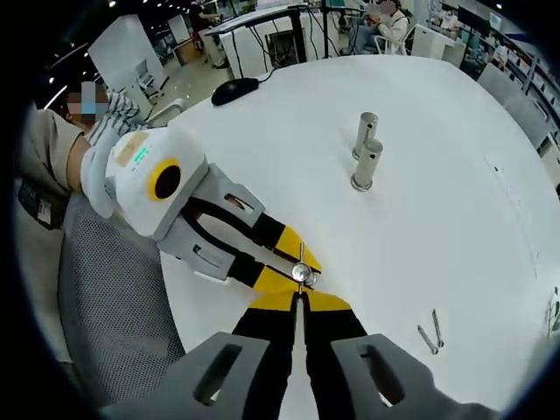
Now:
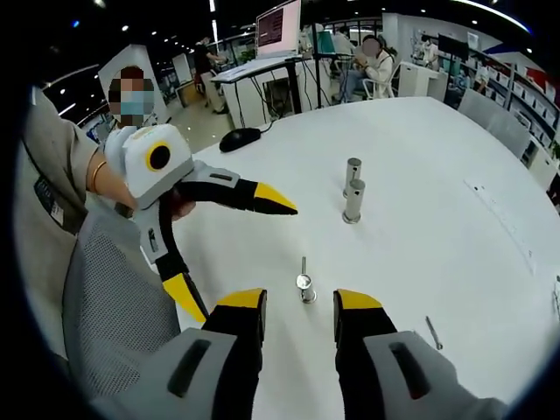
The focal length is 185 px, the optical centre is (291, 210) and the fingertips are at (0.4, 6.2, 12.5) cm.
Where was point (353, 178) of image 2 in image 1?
[367, 136]
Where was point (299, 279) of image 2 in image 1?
[296, 270]
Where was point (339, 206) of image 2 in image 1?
[347, 167]
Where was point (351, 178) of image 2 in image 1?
[364, 137]
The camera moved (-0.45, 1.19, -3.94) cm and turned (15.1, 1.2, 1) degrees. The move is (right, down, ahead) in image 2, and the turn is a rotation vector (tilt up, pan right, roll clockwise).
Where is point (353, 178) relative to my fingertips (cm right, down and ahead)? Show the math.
Same point in image 1: (367, 136)
Lens distortion: too large to triangulate
Depth by eye ≈ 24.3 cm
Right of the camera ≈ 8.6 cm
Down from the camera ≈ -4.5 cm
From the fingertips = (right, down, depth) - fingertips = (8.6, -4.5, 24.3) - (0.4, 6.2, 12.5) = (8.2, -10.7, 11.8) cm
Between the fingers? no
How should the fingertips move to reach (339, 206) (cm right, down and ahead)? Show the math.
Same point in image 1: (347, 167)
Lens distortion: too large to triangulate
Depth by eye ≈ 26.9 cm
Right of the camera = (x - centre x) · depth / focal length = (339 - 291) · 26.9 / 185 = 7.0 cm
Down from the camera = (y - centre y) · depth / focal length = (206 - 210) · 26.9 / 185 = -0.6 cm
From the fingertips = (right, down, depth) - fingertips = (7.0, -0.6, 26.9) - (0.4, 6.2, 12.5) = (6.6, -6.8, 14.4) cm
Between the fingers? no
